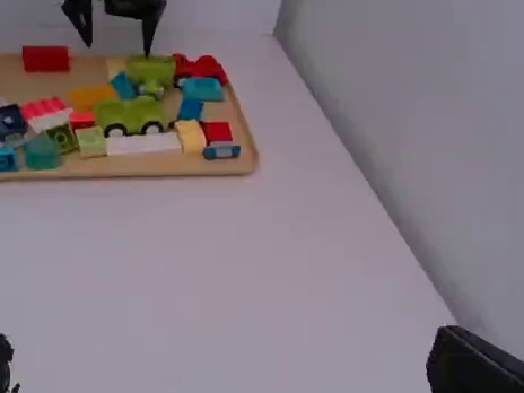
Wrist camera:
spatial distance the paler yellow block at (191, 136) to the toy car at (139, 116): 7 cm
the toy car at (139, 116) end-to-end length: 9 cm
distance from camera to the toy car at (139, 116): 58 cm
